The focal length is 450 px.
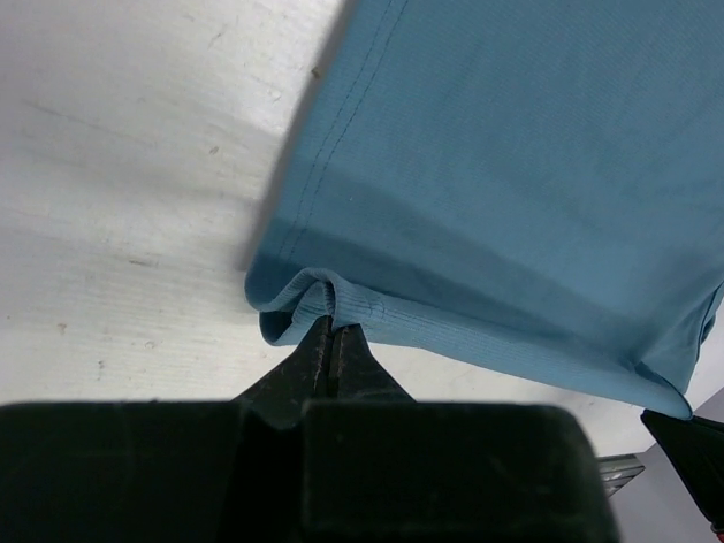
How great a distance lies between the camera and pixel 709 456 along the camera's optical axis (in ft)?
1.07

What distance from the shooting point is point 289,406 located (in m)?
0.08

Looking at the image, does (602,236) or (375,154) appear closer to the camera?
(375,154)

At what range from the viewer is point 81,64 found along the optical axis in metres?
0.12

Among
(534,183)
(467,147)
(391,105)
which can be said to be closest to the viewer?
(391,105)

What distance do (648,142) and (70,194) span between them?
268mm

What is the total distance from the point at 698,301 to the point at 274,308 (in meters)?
0.38

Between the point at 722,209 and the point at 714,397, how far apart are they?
1.637ft

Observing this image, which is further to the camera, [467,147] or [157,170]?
[467,147]

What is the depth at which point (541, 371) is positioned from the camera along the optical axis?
280 mm

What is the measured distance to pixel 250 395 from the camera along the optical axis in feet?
0.28

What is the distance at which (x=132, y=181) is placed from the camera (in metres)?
0.15

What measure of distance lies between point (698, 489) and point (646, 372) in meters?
0.10

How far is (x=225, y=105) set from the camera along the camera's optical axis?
0.480 feet

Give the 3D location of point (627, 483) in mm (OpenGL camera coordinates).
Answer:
(462, -369, -778)

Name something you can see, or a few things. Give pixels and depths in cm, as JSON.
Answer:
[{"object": "hem", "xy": [324, 298], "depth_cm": 17.4}]

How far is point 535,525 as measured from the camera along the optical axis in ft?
0.10

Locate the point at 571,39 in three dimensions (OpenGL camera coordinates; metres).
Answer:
(0.084, 0.093, -0.182)
